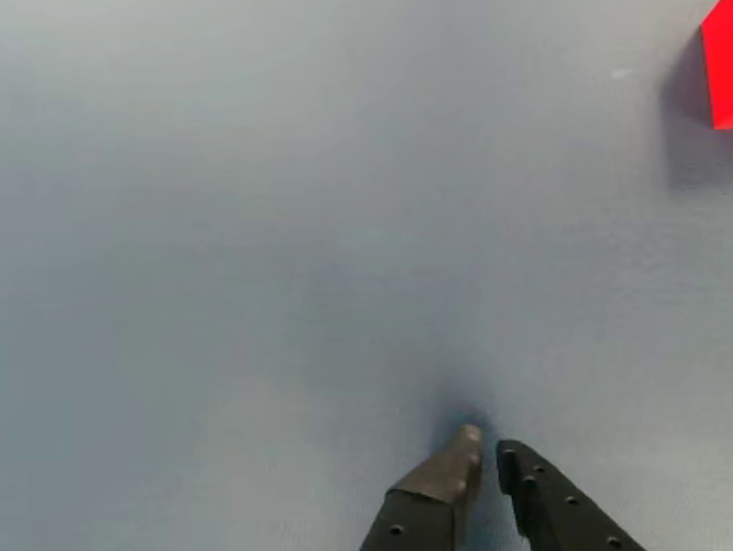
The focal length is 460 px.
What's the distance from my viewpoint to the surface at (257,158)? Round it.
Approximately 14 cm

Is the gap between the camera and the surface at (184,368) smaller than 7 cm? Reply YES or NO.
NO

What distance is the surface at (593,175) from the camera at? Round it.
Approximately 12 cm

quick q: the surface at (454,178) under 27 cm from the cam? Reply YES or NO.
YES

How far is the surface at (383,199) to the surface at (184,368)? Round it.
Approximately 7 cm

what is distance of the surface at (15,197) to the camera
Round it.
Approximately 15 cm

